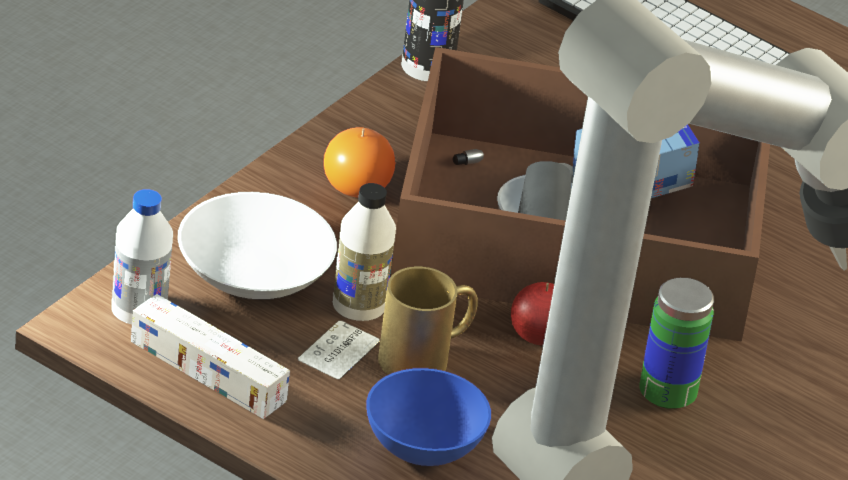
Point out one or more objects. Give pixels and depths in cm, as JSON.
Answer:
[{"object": "mug", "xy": [421, 319], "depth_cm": 393.9}, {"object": "bottle", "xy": [141, 255], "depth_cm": 396.2}]

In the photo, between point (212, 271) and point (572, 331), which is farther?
point (212, 271)

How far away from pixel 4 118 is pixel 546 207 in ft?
5.260

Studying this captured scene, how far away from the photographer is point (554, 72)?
168.45 inches

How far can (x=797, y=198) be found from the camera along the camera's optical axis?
433.4cm

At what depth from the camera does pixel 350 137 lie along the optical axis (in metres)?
4.211

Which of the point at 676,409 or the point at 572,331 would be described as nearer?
the point at 572,331

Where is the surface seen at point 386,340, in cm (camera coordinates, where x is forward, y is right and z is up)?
(398.1, -4.1, -10.9)

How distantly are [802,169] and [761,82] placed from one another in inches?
7.22

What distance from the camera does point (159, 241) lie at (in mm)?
3961

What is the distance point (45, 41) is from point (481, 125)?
1501 mm

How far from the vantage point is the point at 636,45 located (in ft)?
11.010

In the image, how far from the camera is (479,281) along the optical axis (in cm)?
410.9

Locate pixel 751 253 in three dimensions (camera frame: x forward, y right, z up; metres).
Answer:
(4.042, 0.360, -0.015)

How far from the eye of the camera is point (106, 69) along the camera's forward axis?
5.637 metres

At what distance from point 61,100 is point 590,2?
4.068ft

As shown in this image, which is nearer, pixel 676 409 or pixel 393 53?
pixel 676 409

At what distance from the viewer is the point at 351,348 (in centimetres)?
402.8
